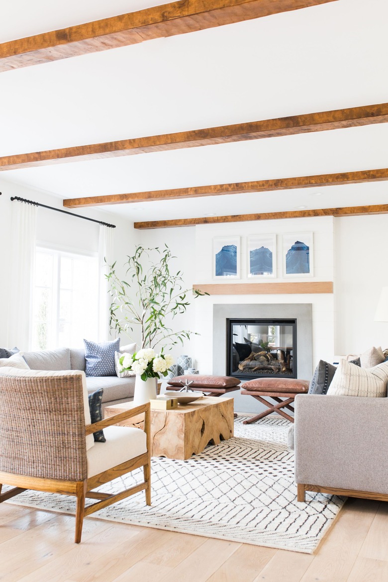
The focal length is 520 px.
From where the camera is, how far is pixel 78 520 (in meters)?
2.60

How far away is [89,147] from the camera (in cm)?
451

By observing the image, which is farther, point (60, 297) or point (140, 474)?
point (60, 297)

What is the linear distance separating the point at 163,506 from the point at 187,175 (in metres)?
3.42

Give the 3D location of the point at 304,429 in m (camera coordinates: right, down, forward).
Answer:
(0.68, 0.85, 3.21)

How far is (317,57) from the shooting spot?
2998 millimetres

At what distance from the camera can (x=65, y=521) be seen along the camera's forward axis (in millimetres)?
2912

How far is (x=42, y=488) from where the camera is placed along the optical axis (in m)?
2.70

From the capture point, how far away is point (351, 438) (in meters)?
3.10

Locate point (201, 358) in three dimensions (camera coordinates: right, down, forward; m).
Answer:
(0.10, 0.99, 7.62)

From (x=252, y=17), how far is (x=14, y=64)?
52.9 inches

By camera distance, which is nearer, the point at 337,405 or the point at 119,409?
the point at 337,405

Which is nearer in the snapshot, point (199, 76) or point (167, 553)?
point (167, 553)

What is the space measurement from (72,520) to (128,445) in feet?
1.63

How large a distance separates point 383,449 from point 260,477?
103cm

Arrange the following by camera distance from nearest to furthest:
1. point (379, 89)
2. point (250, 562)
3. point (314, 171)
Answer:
point (250, 562) → point (379, 89) → point (314, 171)

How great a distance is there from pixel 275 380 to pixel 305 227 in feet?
7.68

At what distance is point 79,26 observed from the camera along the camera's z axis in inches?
103

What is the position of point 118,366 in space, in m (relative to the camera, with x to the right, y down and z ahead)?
(-0.86, 0.87, 5.99)

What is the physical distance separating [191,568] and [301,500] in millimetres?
1097

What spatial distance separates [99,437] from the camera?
114 inches

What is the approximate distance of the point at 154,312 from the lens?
702 cm

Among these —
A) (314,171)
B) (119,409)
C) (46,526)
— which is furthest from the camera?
(314,171)
